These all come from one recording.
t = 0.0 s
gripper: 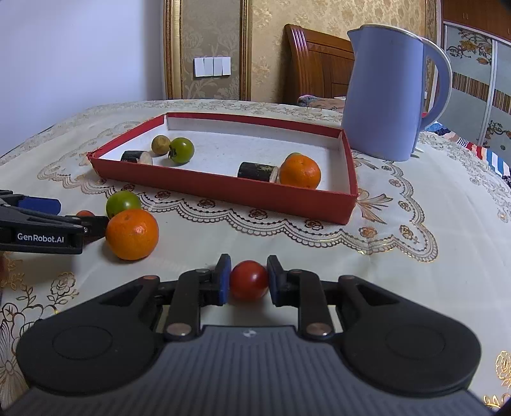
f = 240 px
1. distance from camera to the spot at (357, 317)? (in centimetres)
6.1 cm
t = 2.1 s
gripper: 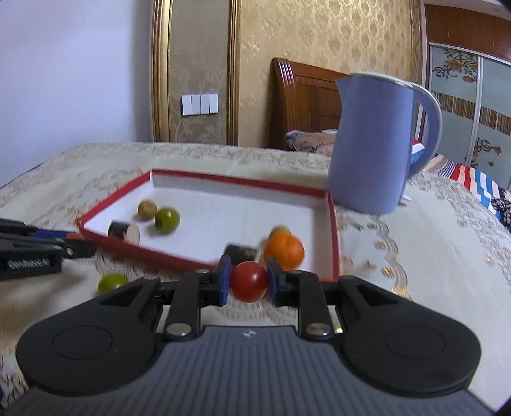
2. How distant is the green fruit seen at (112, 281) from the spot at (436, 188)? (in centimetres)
70.5 cm
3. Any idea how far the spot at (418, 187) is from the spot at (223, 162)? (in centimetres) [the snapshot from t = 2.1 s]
49.1 cm
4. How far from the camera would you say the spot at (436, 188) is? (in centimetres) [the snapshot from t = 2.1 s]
48.8 cm
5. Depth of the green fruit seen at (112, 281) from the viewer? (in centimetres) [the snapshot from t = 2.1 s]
18.9 cm
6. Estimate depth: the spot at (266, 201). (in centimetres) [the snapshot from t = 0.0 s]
22.1 cm
